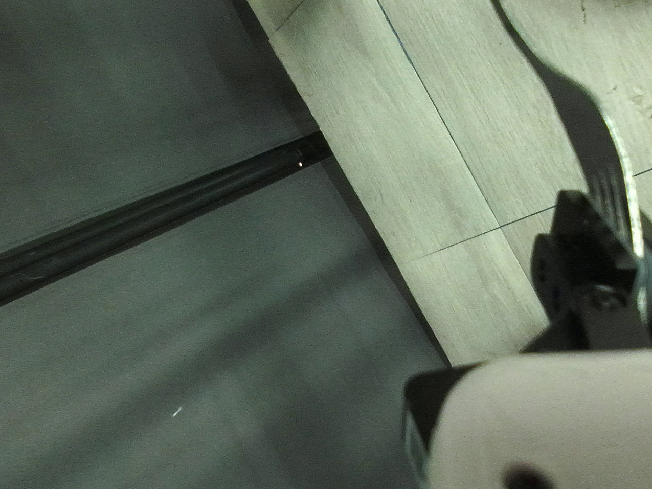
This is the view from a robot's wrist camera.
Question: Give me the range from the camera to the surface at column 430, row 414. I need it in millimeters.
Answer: Maybe 97 mm.

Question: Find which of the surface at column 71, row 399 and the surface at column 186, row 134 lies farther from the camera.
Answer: The surface at column 186, row 134 is more distant.

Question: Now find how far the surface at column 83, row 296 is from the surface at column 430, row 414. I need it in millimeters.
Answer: I'd say 509 mm.

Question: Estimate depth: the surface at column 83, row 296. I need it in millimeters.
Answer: About 542 mm.

